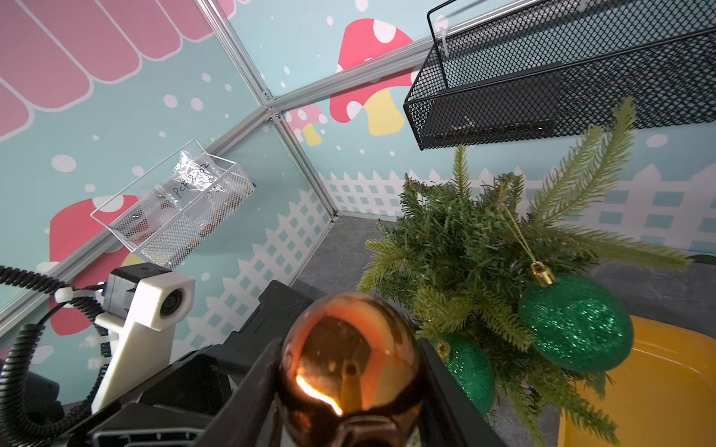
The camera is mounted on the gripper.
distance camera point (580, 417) Around 187 mm
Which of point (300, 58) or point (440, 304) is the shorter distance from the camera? Point (440, 304)
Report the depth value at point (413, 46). Around 443 mm
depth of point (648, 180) Around 415 mm
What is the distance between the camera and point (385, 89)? Around 559 mm
